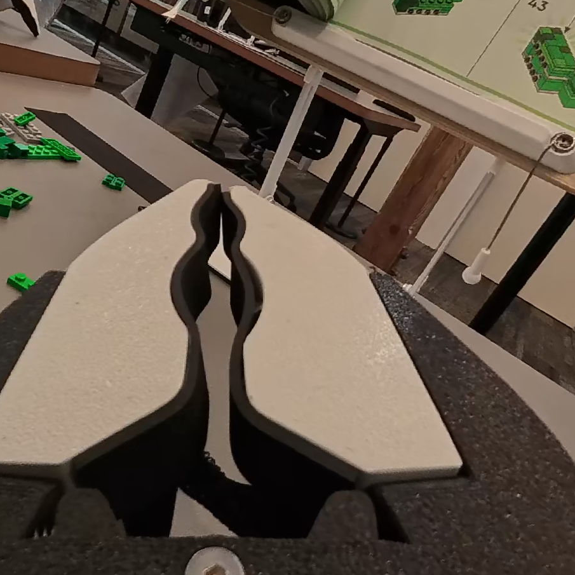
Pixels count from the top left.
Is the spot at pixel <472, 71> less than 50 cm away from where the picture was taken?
Yes.
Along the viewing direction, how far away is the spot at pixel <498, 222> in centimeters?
362.0 cm.
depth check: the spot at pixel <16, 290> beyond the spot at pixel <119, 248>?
Yes.
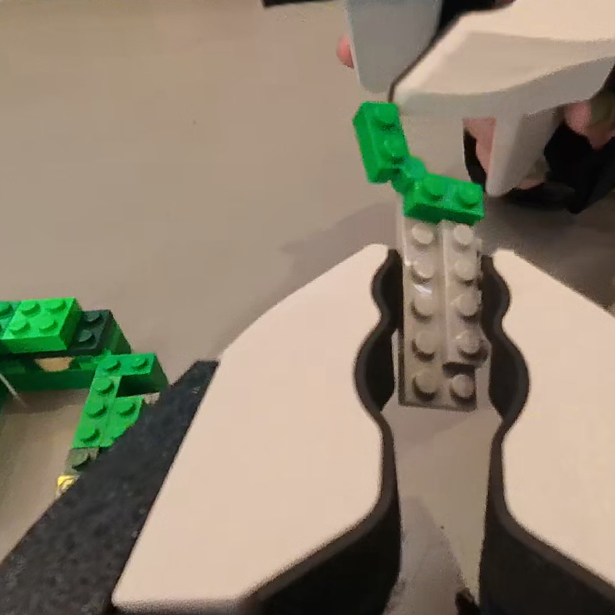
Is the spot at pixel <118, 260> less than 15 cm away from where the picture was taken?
No.
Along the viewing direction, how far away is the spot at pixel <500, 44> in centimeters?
13.1 cm.
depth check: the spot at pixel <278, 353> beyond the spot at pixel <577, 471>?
Yes.
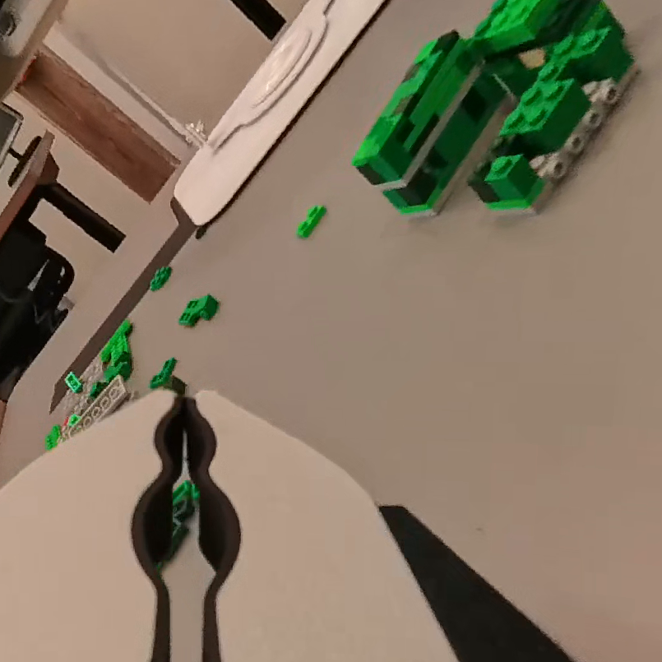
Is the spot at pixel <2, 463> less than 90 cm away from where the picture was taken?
Yes.
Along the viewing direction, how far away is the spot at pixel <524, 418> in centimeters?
17.1 cm.
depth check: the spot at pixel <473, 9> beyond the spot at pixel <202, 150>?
No.
